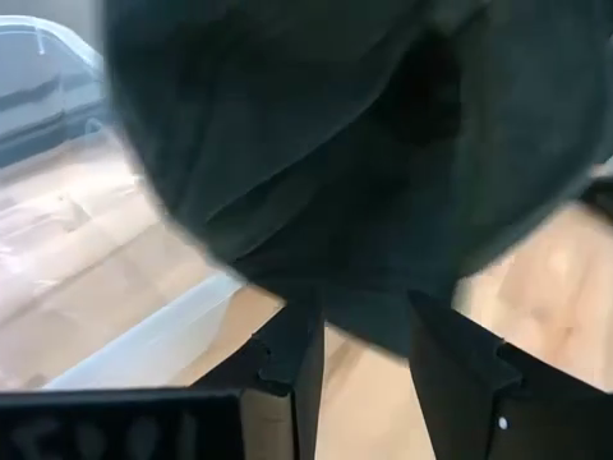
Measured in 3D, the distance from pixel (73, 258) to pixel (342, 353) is 24.1cm.
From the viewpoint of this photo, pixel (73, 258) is 35.4cm away.
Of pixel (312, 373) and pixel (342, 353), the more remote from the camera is pixel (342, 353).
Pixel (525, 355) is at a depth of 6.8cm.
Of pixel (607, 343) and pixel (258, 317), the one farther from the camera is pixel (607, 343).
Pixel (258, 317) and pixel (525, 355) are 30.8cm apart.
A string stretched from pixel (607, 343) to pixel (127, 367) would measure 49.3cm.
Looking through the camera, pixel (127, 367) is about 31.0cm away.
